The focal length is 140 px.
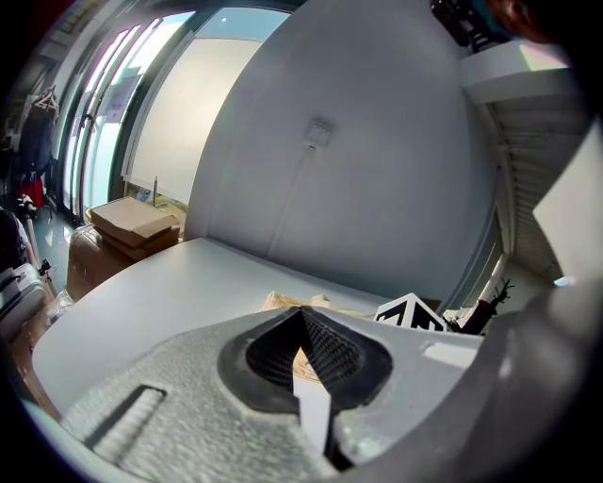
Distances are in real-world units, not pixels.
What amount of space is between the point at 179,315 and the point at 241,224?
387 millimetres

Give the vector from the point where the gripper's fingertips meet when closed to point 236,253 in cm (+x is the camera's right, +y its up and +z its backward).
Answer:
(-24.3, -0.2, -38.3)

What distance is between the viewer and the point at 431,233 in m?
0.688

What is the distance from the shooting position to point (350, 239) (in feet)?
2.011

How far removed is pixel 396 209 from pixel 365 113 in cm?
45.5

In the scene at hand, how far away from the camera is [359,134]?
0.475 meters

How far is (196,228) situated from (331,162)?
0.584 metres

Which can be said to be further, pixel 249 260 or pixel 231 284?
pixel 249 260

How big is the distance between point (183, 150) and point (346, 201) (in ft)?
3.058

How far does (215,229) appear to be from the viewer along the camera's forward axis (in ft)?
1.680

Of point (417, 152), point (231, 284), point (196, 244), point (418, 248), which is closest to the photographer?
point (231, 284)

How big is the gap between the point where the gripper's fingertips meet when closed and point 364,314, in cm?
41.6

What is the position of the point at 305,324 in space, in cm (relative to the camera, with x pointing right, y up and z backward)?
(0.4, -6.5, -9.7)

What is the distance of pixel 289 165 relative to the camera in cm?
48.8

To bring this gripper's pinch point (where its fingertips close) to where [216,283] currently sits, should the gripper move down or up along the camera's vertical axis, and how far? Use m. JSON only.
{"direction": "down", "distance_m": 0.060}

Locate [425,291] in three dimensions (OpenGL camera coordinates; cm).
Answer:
(98.6, -41.7, -86.2)

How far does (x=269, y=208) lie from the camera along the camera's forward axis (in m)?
0.526

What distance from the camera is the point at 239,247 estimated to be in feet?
1.806

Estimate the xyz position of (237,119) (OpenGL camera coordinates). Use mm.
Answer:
(-224, 429, -398)

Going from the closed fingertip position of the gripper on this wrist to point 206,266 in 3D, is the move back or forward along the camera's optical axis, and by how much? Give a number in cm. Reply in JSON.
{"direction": "forward", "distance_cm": 24.4}

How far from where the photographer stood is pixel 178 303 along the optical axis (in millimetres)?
212

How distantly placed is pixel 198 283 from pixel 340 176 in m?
0.584

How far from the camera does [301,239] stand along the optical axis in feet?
1.908

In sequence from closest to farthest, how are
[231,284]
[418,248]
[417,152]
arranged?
[231,284] → [417,152] → [418,248]

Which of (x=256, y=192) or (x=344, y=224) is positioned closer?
(x=256, y=192)

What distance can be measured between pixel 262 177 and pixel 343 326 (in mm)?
522
